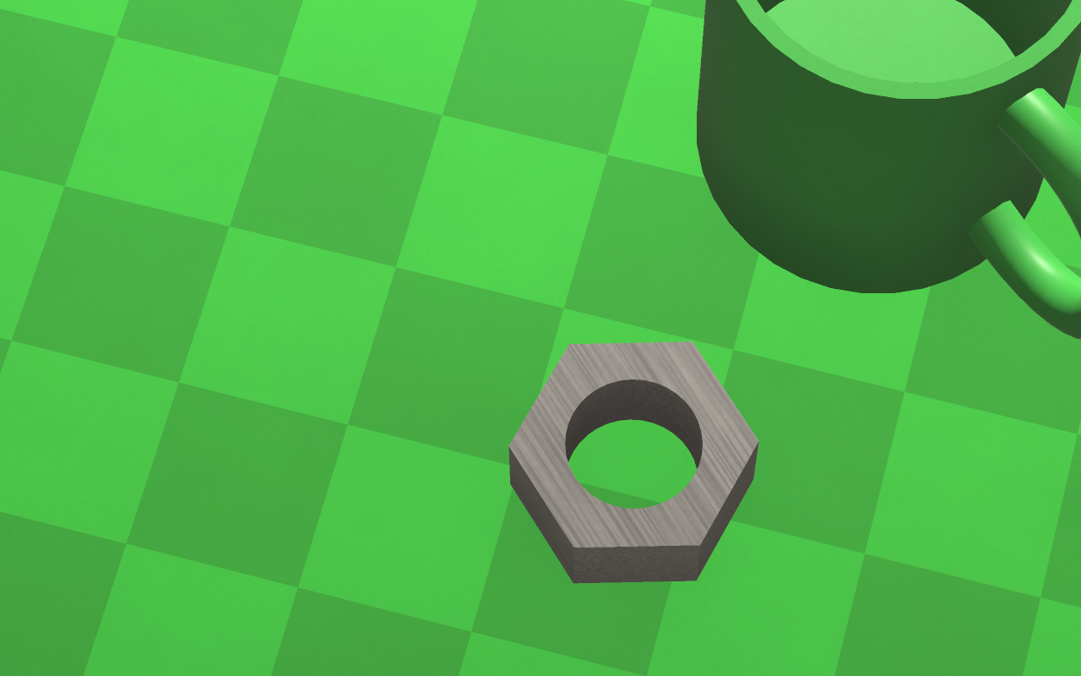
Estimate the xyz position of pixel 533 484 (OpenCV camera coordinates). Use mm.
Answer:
(-1, 26, 648)

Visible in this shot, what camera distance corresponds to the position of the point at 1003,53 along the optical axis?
27.44 inches

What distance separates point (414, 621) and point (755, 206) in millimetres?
98

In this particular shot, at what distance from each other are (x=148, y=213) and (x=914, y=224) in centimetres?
14.5

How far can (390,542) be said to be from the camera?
66.5 centimetres

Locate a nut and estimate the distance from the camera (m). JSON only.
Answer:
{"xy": [645, 395], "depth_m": 0.662}

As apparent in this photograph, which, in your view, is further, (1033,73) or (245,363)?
(245,363)

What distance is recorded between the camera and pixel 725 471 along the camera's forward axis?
25.53 inches

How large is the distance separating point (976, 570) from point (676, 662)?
57 mm

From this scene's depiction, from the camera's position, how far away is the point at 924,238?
0.661m

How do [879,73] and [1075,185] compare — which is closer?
[1075,185]

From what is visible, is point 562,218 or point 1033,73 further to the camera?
point 562,218

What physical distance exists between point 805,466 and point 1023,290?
0.051 metres

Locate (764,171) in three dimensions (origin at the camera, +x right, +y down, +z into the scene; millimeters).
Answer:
(40, -30, 654)

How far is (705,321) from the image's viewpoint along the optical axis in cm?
68.1

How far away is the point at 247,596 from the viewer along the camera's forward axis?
0.662 metres

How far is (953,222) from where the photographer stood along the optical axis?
65.8 cm

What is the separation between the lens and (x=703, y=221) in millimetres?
689
